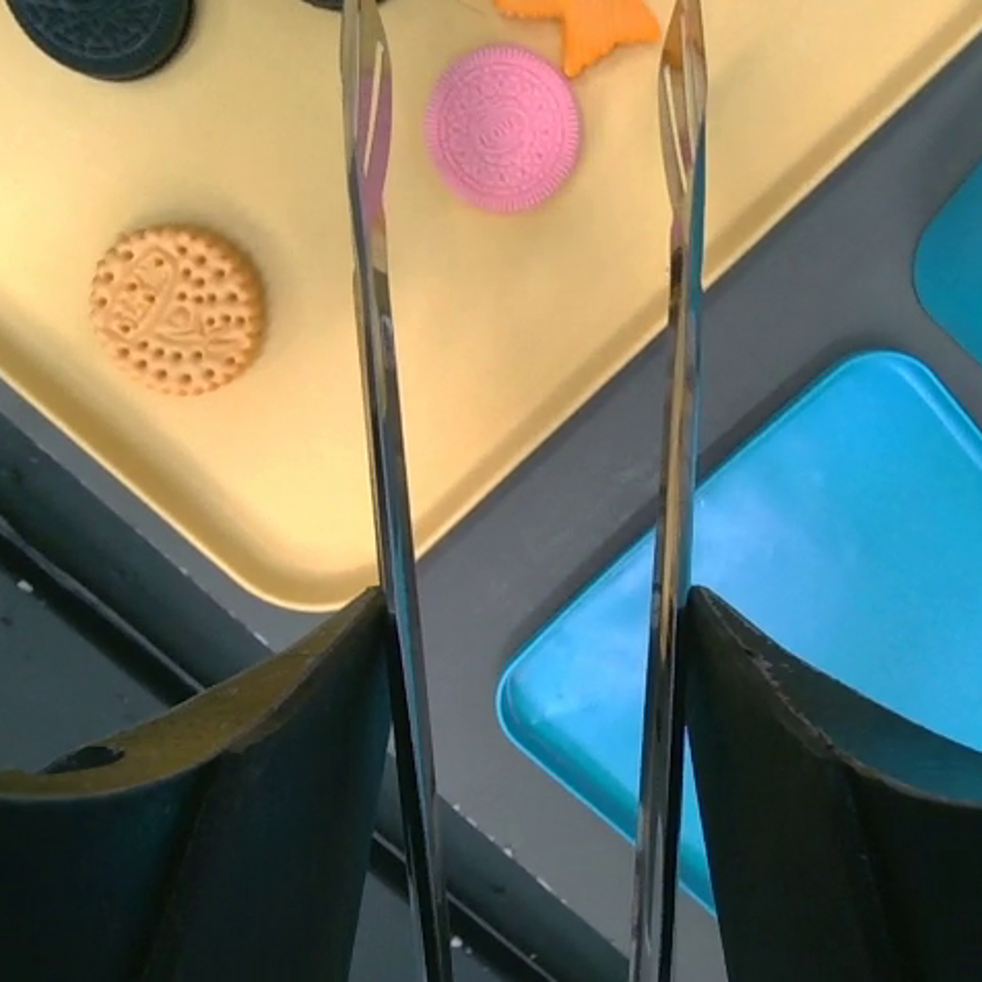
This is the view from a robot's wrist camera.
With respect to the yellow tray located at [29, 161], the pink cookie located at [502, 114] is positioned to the right in the frame.
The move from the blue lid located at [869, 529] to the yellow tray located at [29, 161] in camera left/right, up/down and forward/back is 10 inches to the left, 4 inches up and 2 inches back.
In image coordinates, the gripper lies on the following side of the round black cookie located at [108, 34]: right.
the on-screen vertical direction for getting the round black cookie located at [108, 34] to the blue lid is down
